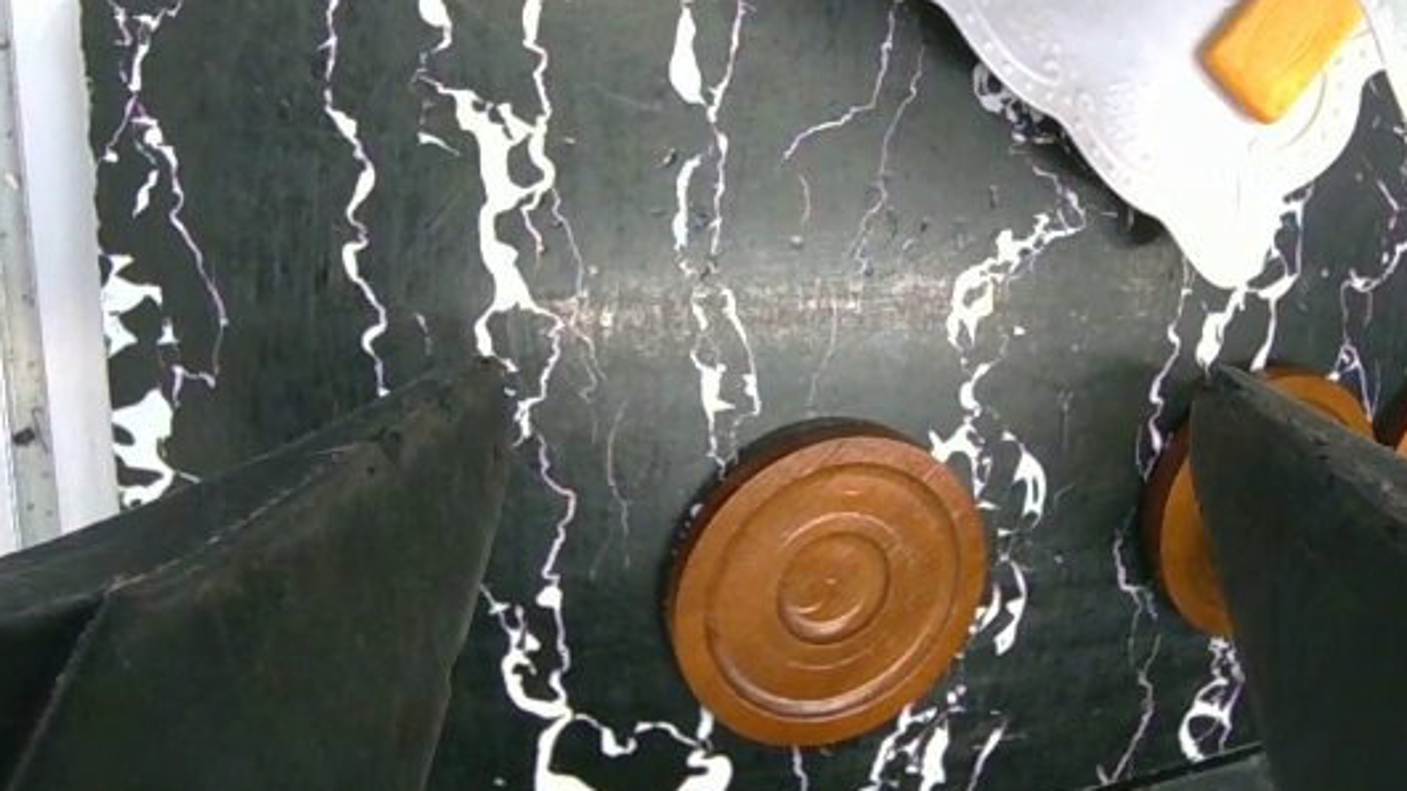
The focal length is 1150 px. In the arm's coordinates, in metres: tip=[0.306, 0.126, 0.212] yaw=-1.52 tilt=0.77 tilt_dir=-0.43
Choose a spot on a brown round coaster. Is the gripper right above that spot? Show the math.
Brown round coaster: pixel (824, 587)
Going straight down, the gripper lands at: (567, 168)
Error right in the image ~ 0.076 m
Error up in the image ~ -0.143 m
Image right, in the arm's axes = (cos(yaw), sin(yaw)) = (cos(-1.52), sin(-1.52)) = (0.051, -0.999)
Image up, in the arm's axes = (-sin(yaw), cos(yaw)) = (0.999, 0.051)
Move = error right * image right + error up * image up = 0.076 * (0.051, -0.999) + (-0.143) * (0.999, 0.051) = (-0.139, -0.083) m
Target = tip + move = (0.306, 0.126) + (-0.139, -0.083) = (0.167, 0.043) m
Length of the move = sqrt((-0.139)**2 + (-0.083)**2) = 0.162 m
Lined up (within 0.02 m)? 0.162 >= 0.02, so no
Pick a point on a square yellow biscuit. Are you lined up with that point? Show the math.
Square yellow biscuit: pixel (1286, 30)
Going straight down, the gripper lands at: (567, 168)
Error right in the image ~ 0.243 m
Error up in the image ~ 0.038 m
Image right, in the arm's axes = (cos(yaw), sin(yaw)) = (cos(-1.52), sin(-1.52)) = (0.051, -0.999)
Image up, in the arm's axes = (-sin(yaw), cos(yaw)) = (0.999, 0.051)
Move = error right * image right + error up * image up = 0.243 * (0.051, -0.999) + 0.038 * (0.999, 0.051) = (0.050, -0.241) m
Target = tip + move = (0.306, 0.126) + (0.050, -0.241) = (0.356, -0.115) m
Length of the move = sqrt(0.050**2 + (-0.241)**2) = 0.246 m
Lined up (within 0.02 m)? 0.246 >= 0.02, so no
